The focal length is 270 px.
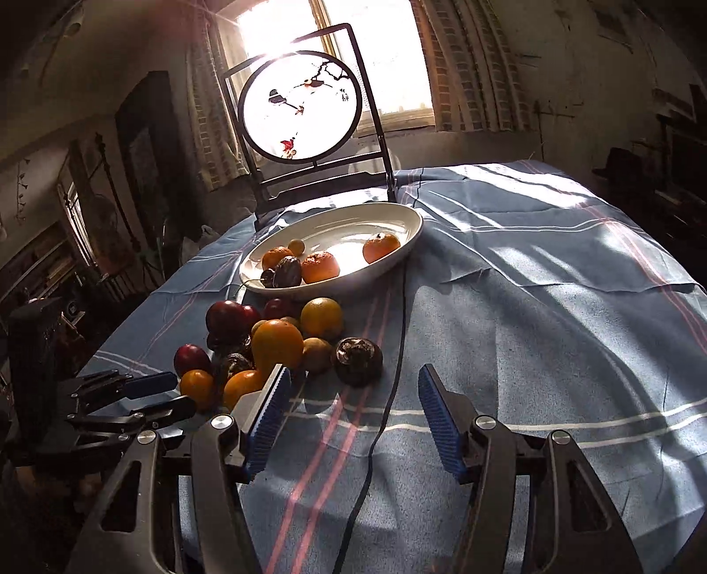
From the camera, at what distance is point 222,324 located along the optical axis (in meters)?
0.227

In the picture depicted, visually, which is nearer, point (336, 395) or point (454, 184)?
point (336, 395)

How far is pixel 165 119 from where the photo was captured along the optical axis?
1.152m

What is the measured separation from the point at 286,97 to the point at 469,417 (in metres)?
0.702

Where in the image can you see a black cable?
(400, 356)

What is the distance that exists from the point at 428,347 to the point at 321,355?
8.0 centimetres

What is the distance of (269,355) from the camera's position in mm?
182

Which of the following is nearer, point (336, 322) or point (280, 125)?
point (336, 322)

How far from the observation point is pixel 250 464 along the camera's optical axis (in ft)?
0.209

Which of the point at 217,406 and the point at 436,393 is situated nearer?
the point at 436,393

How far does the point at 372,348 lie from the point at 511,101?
1168 millimetres

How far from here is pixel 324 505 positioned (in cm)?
11.0

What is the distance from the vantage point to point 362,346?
194mm

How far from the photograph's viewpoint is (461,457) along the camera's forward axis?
67mm

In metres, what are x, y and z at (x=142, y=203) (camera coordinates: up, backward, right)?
(0.713, -1.448, -1.562)

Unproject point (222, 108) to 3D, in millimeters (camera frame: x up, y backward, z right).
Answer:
(1009, -1038, -698)

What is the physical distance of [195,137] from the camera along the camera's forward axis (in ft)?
3.393

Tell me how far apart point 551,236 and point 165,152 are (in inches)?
77.92
